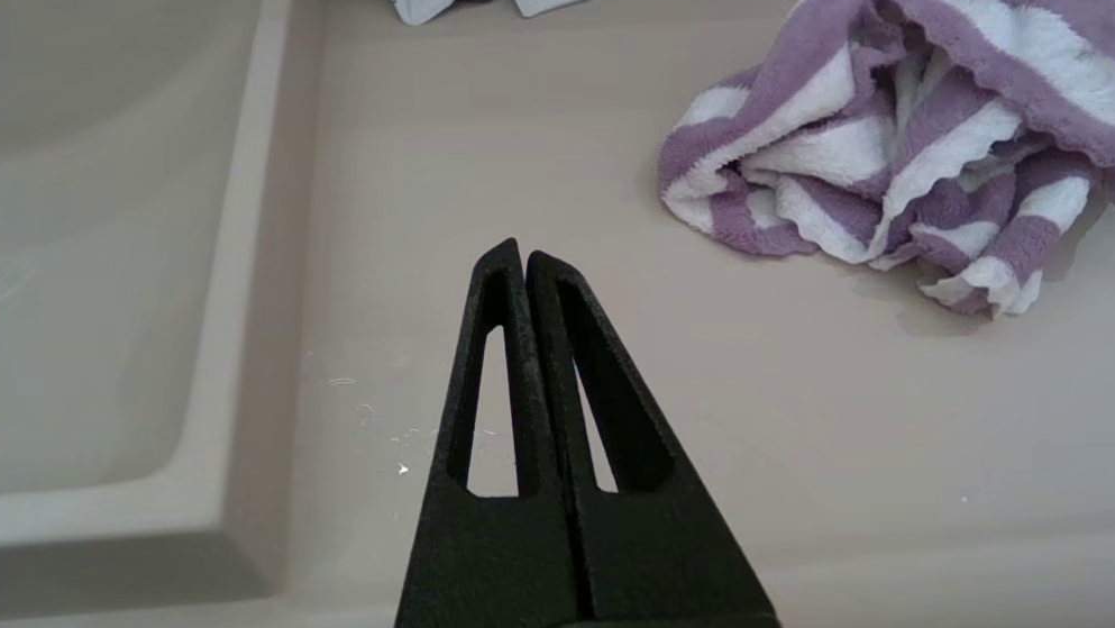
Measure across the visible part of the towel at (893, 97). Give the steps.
Actual span ≈ 13.3 cm
Edge pixels: (798, 1), (1048, 255)
Apparent span = sqrt((1048 - 798)^2 + (255 - 1)^2) = 356 px
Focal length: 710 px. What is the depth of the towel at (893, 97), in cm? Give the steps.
Distance from the camera = focal length * actual span / apparent span = 710 * 13.3 / 356 = 26.5 cm
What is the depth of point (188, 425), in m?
0.204
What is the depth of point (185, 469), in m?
0.196
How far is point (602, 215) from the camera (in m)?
0.315
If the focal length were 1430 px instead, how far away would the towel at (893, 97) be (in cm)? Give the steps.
Distance from the camera = focal length * actual span / apparent span = 1430 * 13.3 / 356 = 53.4 cm
